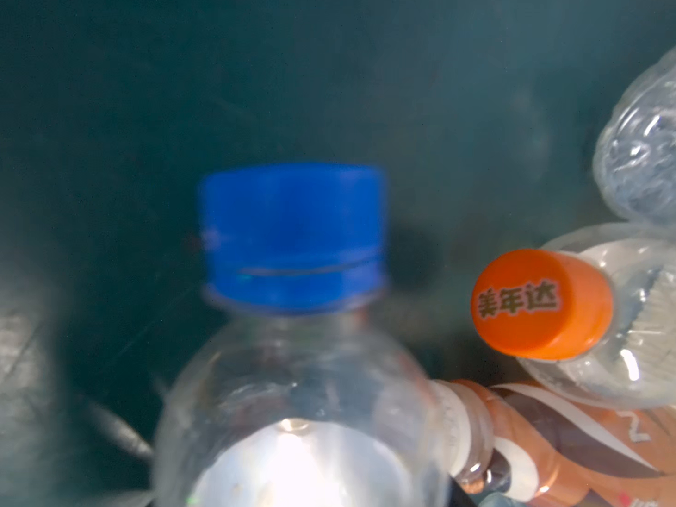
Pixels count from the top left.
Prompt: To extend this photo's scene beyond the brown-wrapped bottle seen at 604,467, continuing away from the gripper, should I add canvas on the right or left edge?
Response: right

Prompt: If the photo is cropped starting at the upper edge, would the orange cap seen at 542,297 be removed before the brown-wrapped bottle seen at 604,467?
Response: yes

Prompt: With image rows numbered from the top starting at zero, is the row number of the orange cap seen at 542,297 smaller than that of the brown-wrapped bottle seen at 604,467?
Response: yes

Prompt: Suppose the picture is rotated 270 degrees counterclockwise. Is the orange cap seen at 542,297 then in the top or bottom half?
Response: bottom

